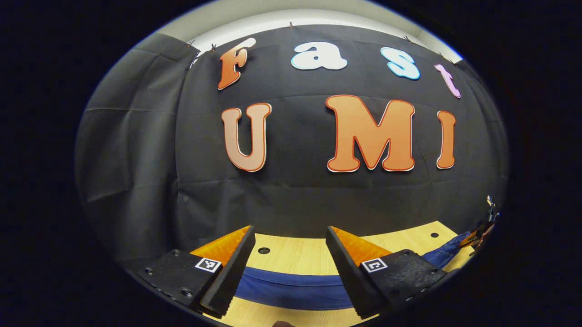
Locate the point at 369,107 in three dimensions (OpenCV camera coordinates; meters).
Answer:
(0.277, -0.243, 0.425)

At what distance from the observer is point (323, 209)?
58.2 cm

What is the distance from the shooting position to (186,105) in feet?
1.730

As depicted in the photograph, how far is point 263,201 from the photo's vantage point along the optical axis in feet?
2.076

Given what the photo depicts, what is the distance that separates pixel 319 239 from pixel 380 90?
0.825 meters

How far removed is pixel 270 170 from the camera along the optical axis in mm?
572

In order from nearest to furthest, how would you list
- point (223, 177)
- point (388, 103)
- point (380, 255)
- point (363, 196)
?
point (380, 255)
point (388, 103)
point (363, 196)
point (223, 177)

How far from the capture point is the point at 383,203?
0.524 meters

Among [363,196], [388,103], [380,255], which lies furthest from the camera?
[363,196]

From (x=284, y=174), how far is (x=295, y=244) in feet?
1.361

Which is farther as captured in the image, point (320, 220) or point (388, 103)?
point (320, 220)

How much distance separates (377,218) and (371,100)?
56.7 cm

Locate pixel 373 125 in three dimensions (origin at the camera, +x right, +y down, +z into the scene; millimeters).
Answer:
(289, -171, 436)

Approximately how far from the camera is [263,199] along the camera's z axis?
0.629 meters

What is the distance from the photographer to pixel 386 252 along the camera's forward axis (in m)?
0.077

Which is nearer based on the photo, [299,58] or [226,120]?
[299,58]

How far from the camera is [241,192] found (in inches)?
25.72

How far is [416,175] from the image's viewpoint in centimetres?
43.1

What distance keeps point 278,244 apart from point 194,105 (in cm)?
89.9

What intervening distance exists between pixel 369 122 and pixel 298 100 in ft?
0.886

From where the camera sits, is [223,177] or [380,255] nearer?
[380,255]

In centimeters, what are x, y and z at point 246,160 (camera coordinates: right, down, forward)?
(-18.4, -3.4, 57.6)

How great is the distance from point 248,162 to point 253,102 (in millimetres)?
283
